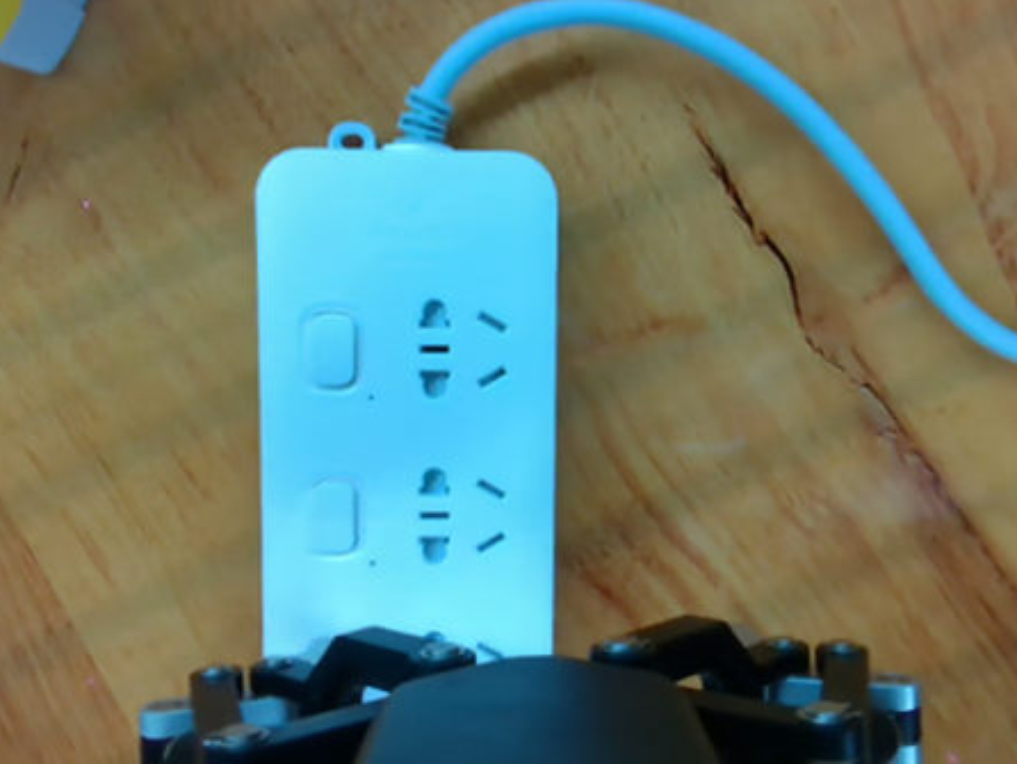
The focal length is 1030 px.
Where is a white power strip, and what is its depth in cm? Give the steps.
Pixel: (407, 229)
Edge pixels: (263, 392), (555, 396)
Apparent size = √((555 − 263)² + (396 − 392)²) = 292 px
True size ≈ 7.2 cm
Distance = focal length × true size ÷ apparent size = 1030 × 7.2 ÷ 292 = 25.4 cm
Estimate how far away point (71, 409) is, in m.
0.284
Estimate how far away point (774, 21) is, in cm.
27.6
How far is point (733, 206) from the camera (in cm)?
28.2
